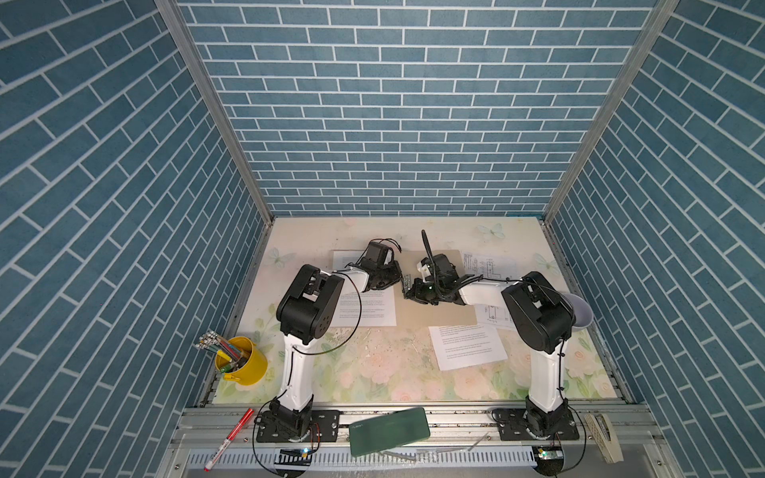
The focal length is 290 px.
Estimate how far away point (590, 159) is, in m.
1.025
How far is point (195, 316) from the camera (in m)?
0.821
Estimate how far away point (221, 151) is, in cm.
96.0
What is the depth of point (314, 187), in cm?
116.2
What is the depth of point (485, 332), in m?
0.920
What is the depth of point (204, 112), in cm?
88.5
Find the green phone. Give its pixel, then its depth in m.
(403, 427), 0.736 m
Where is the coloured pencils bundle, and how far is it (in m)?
(228, 356), 0.756 m
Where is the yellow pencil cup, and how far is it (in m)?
(240, 361), 0.732 m
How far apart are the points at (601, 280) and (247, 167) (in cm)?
128.2
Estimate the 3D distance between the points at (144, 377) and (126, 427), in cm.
9.5
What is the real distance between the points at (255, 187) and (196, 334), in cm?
56.2
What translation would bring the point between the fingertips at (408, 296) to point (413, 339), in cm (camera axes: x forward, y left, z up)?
-8.6, -1.3, -11.8
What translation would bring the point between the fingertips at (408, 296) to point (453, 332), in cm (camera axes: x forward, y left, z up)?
-7.2, -13.9, -10.2
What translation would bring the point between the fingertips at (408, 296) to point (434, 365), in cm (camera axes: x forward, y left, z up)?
-13.8, -7.3, -17.8
